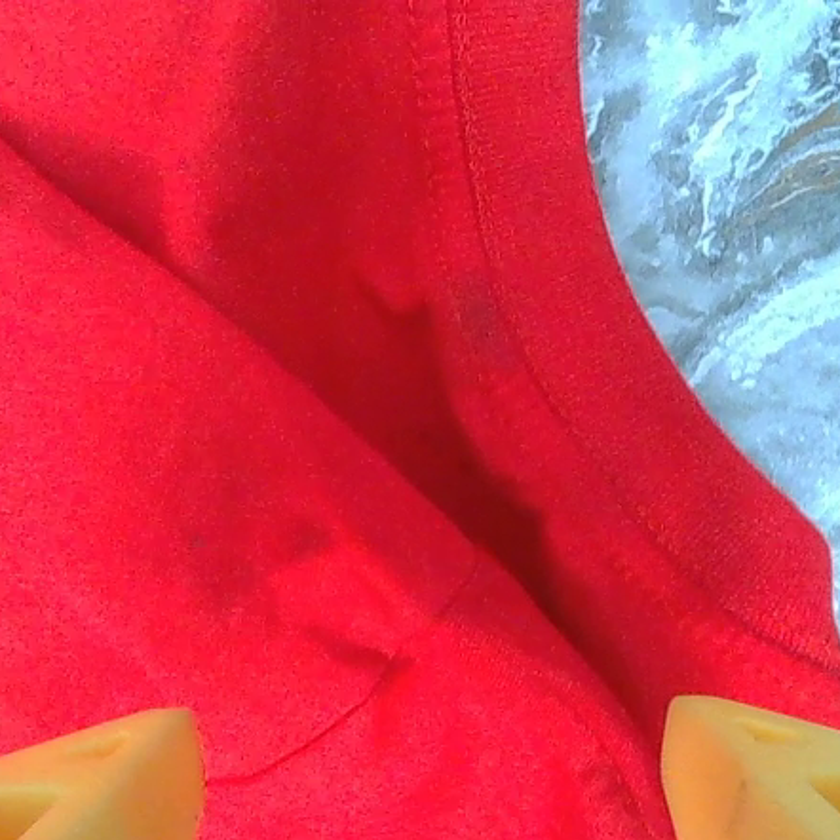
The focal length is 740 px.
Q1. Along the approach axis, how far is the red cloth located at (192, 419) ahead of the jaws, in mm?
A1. 35mm in the pointing direction.

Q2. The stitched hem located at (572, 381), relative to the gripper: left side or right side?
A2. Right, no doubt.

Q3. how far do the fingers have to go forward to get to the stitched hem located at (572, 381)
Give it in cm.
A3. I'd say 3.5cm.

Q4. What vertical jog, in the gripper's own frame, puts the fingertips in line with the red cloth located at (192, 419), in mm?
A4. Shift 29mm up.

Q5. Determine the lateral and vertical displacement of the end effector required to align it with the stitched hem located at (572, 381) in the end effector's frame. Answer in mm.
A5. It's 21mm to the right and 35mm up.

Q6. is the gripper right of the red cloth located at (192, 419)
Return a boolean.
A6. true

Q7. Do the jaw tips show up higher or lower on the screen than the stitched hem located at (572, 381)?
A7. The jaw tips are lower in the camera image.

